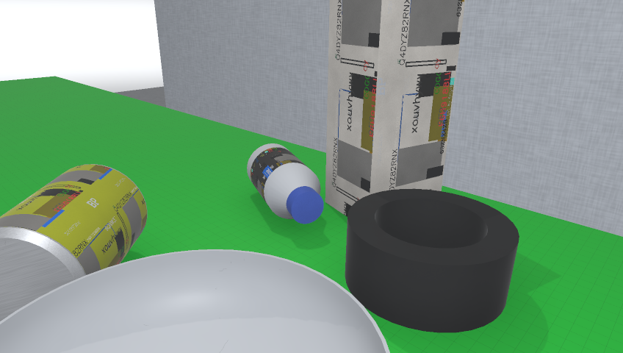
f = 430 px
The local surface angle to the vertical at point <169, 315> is 53 deg.
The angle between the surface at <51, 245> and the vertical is 34 deg.
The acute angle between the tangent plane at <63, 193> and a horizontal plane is 10 deg.
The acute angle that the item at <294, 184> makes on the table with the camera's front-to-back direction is 22 deg.
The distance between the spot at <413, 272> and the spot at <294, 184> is 152 millimeters.
